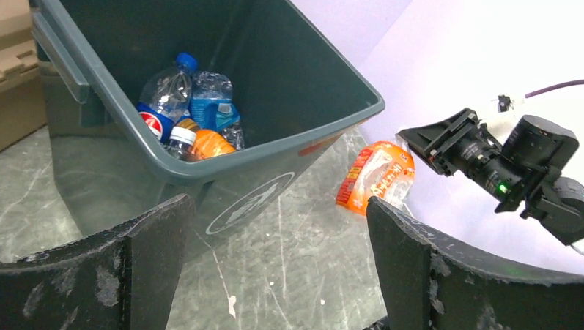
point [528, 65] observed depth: 716 millimeters
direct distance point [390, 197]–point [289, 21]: 327 millimeters
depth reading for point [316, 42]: 437 millimeters
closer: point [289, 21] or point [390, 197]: point [289, 21]
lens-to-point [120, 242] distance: 88 millimeters
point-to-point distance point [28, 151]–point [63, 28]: 376 millimeters
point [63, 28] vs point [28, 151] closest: point [63, 28]
